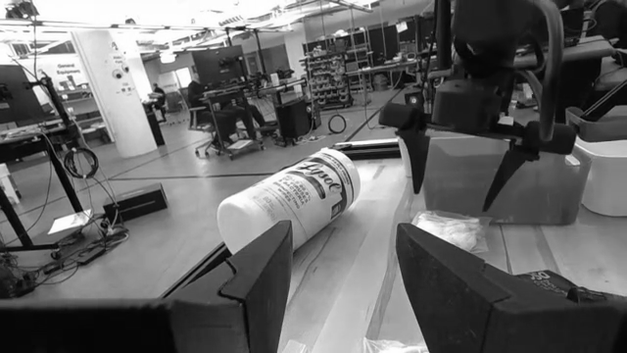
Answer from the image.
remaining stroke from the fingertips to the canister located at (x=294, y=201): 29.6 centimeters
